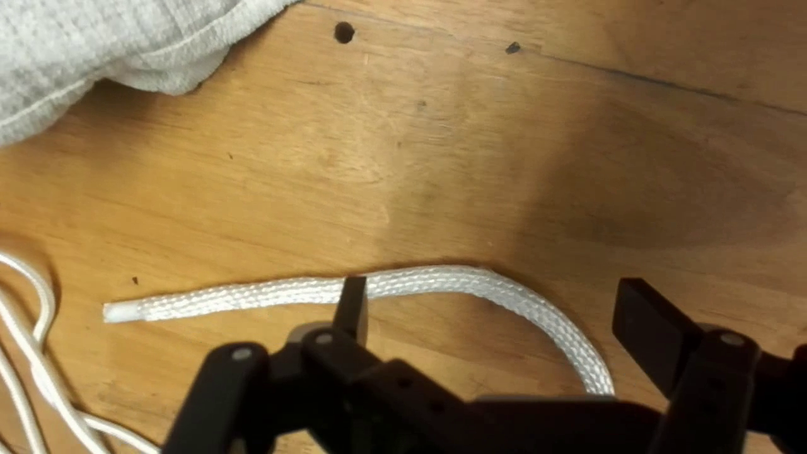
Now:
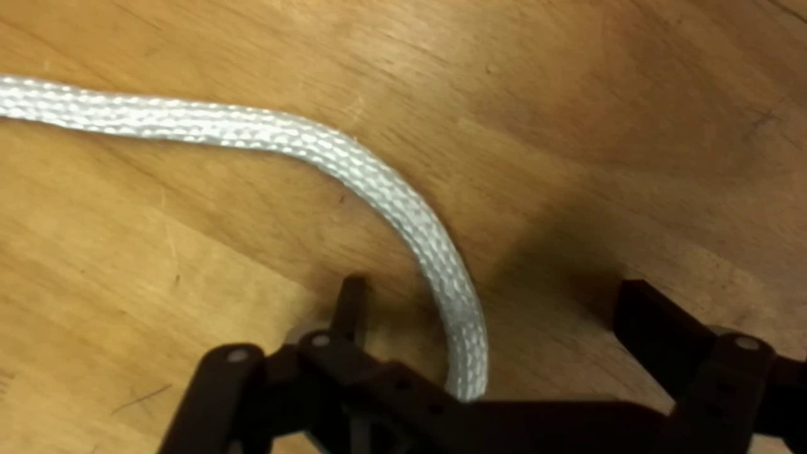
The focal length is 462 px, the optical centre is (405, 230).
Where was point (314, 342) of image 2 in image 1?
on the gripper
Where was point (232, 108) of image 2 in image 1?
[412, 271]
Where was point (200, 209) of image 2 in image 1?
[402, 329]
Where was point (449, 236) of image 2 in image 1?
[569, 314]
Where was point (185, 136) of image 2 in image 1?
[388, 293]
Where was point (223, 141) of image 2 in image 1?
[411, 291]
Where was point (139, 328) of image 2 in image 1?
hidden
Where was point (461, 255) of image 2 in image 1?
[580, 325]
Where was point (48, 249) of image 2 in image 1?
hidden
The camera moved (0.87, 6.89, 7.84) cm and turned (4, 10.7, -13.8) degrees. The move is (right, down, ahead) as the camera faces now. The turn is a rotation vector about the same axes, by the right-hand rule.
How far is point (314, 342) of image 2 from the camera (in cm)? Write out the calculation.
In image 1: it moves with the camera, so can't triangulate
Estimated depth ≈ 11.3 cm
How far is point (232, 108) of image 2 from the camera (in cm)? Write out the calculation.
In image 1: (412, 271)
Lens distortion: small
Without the rotation = (412, 271) rotated by (-4, -10.7, 13.8) degrees = (311, 294)
Disparity in y = 294 − 108 = 186 px
Pixels from centre = 294 − 230 = 64 px
Depth = (focal length × move down − pixels from centre × move ahead) / disparity = (462 × 6.89 − 64 × 7.84) / 186 = (3183.18 − 501.76) / 186 = 2681.42 / 186 = 14.4 cm
